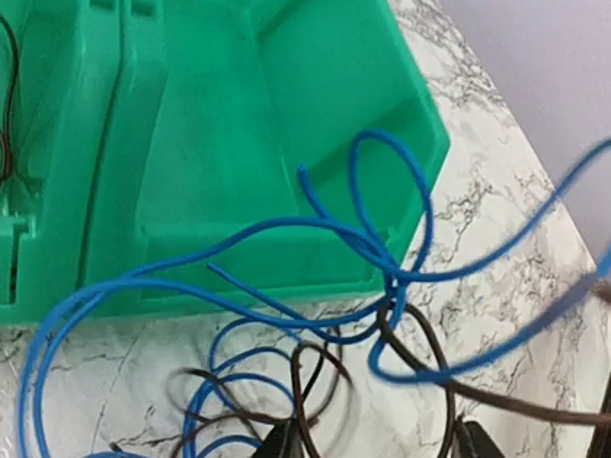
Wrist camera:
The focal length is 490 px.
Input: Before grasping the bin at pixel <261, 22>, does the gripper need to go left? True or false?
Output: true
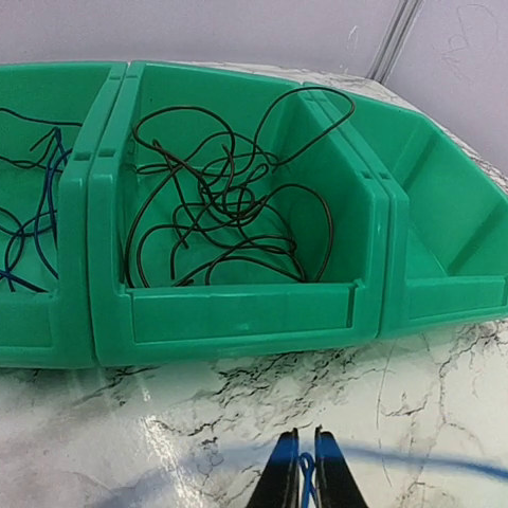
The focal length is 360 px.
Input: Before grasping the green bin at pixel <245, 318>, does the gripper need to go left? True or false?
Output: true
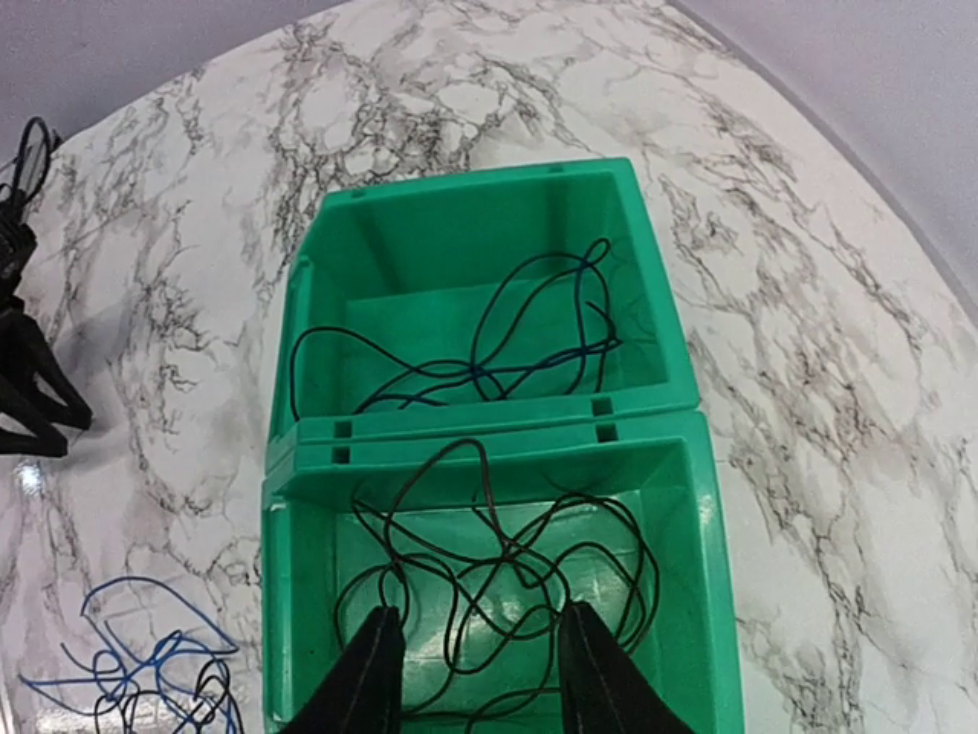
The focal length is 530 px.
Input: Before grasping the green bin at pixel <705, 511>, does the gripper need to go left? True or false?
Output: false
